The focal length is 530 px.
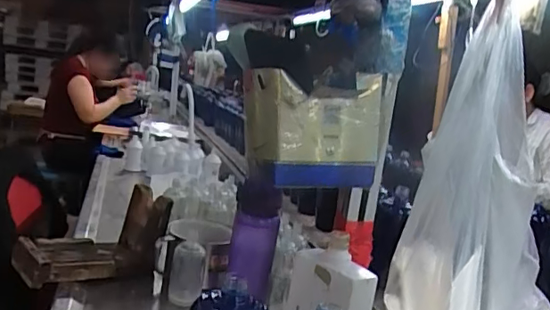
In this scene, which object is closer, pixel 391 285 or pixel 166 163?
pixel 391 285

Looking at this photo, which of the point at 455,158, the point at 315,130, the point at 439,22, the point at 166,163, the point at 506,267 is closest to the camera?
the point at 455,158

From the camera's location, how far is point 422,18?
83.79 inches

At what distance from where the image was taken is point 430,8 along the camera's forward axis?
2.139 meters

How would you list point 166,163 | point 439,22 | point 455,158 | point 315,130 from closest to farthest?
point 455,158, point 315,130, point 166,163, point 439,22

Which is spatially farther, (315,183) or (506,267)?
(315,183)

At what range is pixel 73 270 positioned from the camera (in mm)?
854

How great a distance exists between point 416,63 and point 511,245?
1705 mm

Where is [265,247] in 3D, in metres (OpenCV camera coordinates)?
(-0.016, 0.148, 0.842)

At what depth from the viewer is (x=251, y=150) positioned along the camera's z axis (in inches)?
25.95

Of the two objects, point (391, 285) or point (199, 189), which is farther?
point (199, 189)

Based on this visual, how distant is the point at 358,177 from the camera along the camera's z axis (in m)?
0.648

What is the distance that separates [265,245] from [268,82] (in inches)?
12.69

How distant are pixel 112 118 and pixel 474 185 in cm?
235.8

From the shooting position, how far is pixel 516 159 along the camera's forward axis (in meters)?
0.491

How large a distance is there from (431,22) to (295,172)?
5.651ft

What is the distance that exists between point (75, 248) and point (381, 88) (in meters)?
0.603

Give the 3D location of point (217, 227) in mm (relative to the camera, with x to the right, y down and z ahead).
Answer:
(-116, 145, 1050)

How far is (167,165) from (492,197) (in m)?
1.415

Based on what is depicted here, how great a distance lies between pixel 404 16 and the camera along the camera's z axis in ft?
2.282

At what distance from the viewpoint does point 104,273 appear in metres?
0.893

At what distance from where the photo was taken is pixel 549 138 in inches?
82.44

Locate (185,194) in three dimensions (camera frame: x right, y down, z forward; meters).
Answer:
(-0.212, 0.094, 1.253)
